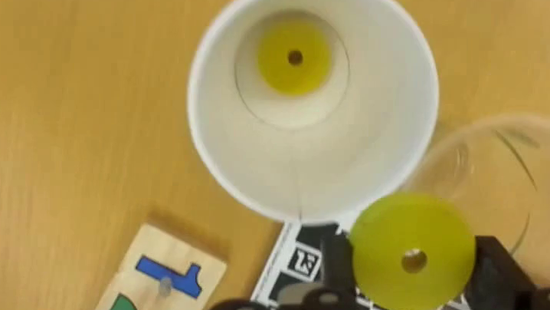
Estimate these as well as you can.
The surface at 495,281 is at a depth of 14.1 centimetres.
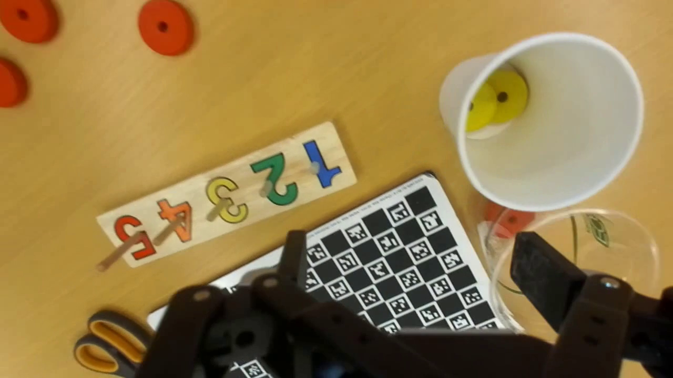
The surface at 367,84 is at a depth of 28.8 centimetres.
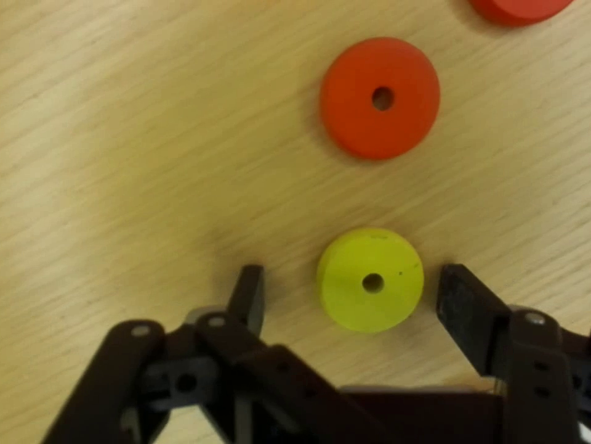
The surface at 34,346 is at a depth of 16.1 centimetres.
